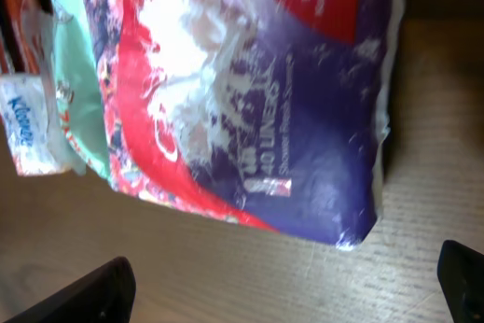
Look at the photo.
1. Please give the three-axis offset from the jaws to the teal pack. [centimeters] Answer in a sentence.
In gripper coordinates, the offset from the fingertips to the teal pack is 9.7 cm left, 5.0 cm up and 7.6 cm forward.
